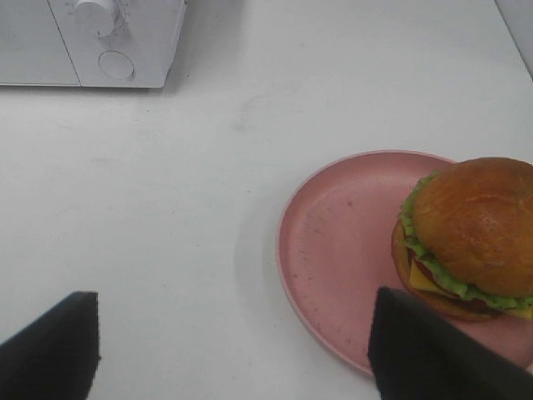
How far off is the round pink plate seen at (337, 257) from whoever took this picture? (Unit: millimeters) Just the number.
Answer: 389
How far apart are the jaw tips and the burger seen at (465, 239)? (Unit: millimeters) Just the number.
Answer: 233
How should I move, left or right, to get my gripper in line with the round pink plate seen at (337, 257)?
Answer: right
